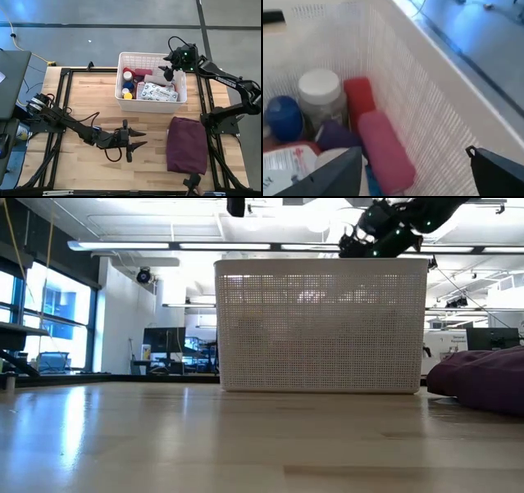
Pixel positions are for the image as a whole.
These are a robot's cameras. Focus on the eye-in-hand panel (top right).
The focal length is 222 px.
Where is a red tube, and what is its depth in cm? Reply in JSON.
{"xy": [358, 96], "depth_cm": 32.7}
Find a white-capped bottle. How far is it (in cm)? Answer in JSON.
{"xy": [318, 85], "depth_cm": 28.5}
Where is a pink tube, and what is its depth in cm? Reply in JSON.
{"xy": [384, 154], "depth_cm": 26.0}
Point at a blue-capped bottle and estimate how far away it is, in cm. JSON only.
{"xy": [283, 116], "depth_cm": 27.4}
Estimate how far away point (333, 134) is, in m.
0.279
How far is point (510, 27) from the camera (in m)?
2.555
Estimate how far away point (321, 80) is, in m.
0.292
